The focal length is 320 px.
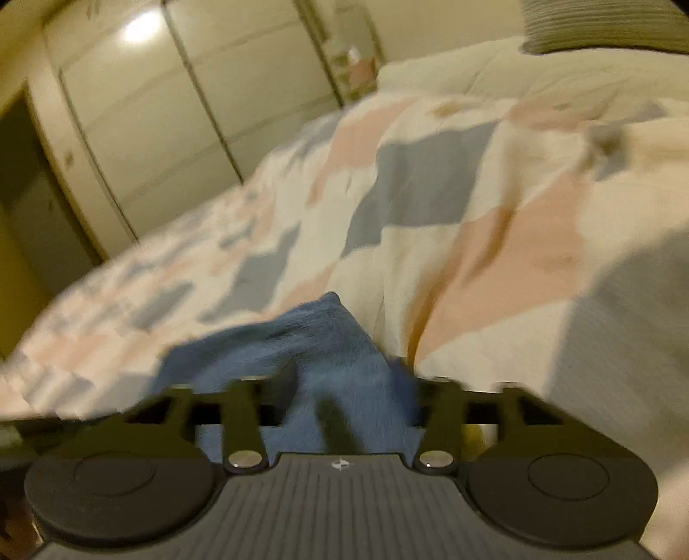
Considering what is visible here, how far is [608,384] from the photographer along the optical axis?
0.339 ft

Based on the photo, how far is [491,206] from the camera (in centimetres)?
23.0

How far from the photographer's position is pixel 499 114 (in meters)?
0.27

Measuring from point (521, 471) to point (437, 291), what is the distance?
0.18 meters

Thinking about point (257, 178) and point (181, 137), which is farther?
point (181, 137)

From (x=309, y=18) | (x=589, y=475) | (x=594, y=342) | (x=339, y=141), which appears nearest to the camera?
(x=589, y=475)

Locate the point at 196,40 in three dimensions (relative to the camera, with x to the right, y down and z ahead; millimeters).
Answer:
(-927, -1587, 1382)

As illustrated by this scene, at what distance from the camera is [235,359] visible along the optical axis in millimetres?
197

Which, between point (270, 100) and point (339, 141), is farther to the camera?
point (270, 100)

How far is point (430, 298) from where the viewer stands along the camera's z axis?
224 millimetres

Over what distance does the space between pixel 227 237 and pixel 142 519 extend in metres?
0.69

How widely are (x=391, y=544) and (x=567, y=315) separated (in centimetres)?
14.5

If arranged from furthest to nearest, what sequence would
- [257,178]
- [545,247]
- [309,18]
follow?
[309,18]
[257,178]
[545,247]

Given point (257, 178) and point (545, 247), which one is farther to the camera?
point (257, 178)

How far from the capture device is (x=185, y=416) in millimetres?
72

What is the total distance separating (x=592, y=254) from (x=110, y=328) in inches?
30.37

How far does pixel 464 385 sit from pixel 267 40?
2.18 m

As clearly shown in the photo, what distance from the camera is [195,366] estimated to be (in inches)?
7.96

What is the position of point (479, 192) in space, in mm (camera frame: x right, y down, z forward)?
(111, -85, 241)

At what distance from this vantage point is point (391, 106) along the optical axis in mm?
360

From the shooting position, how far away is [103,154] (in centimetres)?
149.7

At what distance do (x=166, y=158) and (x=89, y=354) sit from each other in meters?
1.62

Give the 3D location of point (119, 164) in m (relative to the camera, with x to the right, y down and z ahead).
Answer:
(-1.437, -0.833, 1.565)
